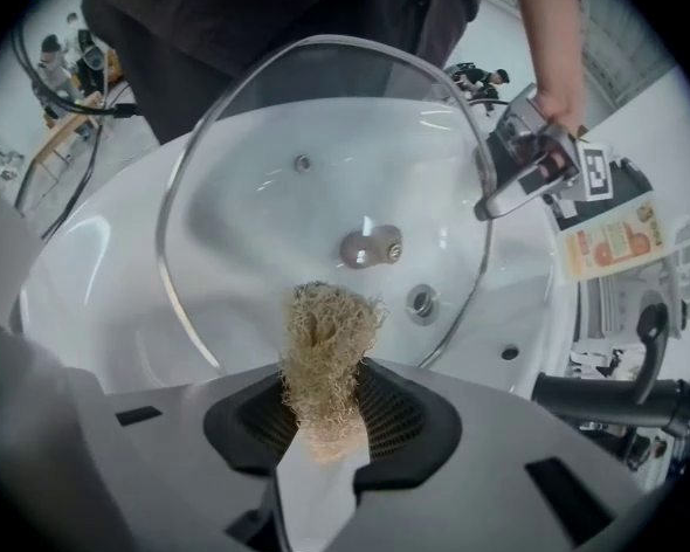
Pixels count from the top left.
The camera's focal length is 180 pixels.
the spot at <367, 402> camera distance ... 8.4 cm
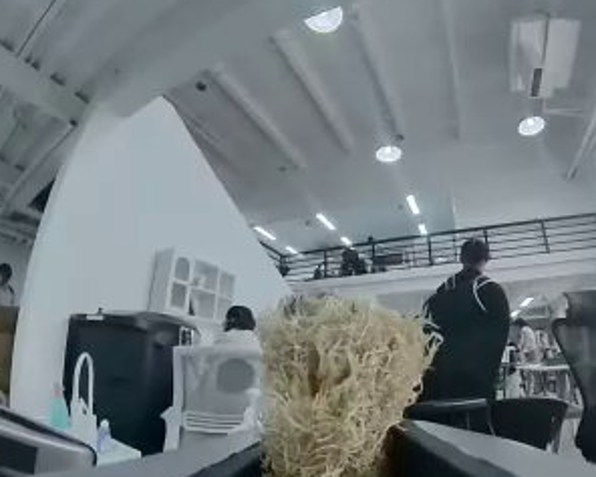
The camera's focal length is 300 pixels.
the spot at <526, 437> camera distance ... 81.2 cm
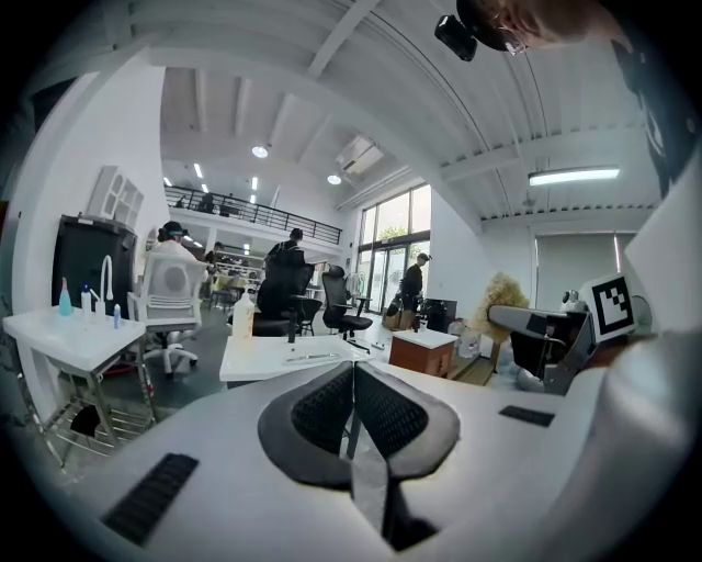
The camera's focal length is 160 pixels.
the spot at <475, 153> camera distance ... 142.4 cm
